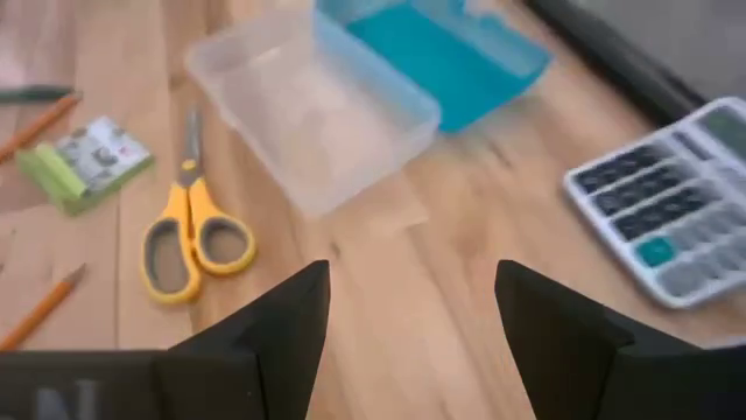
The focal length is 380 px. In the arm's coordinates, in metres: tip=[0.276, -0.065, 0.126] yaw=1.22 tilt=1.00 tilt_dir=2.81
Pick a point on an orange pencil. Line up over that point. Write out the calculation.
Orange pencil: at (50, 302)
Spot straight below the gripper: (402, 385)
Gap right in the image ≈ -0.234 m
Gap up in the image ≈ 0.049 m
Image right, in the arm's axes = (cos(yaw), sin(yaw)) = (cos(1.22), sin(1.22)) = (0.344, 0.939)
Image up, in the arm's axes = (-sin(yaw), cos(yaw)) = (-0.939, 0.344)
Move = gap right * image right + gap up * image up = -0.234 * (0.344, 0.939) + 0.049 * (-0.939, 0.344) = (-0.127, -0.203) m
New position = tip + move = (0.276, -0.065) + (-0.127, -0.203) = (0.149, -0.268) m
Length of the move = sqrt((-0.127)^2 + (-0.203)^2) = 0.239 m
Lined up already (within 0.02 m)? 0.239 >= 0.02, so no
